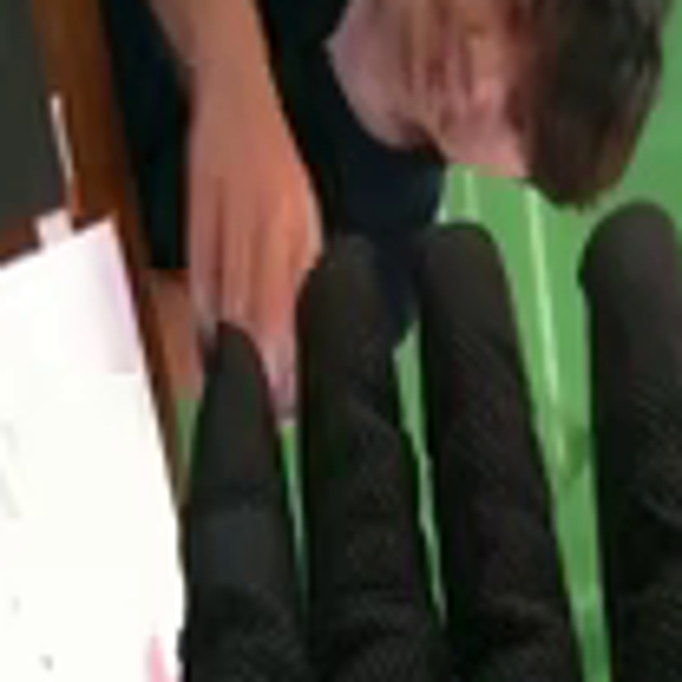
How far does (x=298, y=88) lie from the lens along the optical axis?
68.3cm

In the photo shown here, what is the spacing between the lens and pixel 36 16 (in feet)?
1.398

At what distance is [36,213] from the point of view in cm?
37.3

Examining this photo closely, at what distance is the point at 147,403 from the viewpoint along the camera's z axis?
50.3 cm

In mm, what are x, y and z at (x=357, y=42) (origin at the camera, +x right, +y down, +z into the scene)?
(17, -141, 653)

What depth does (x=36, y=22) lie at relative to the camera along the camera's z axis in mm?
424

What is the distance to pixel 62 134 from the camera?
1.417ft

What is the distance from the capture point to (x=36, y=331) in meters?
0.348

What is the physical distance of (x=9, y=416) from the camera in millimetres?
309

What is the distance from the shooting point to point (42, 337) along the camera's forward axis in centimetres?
35.5
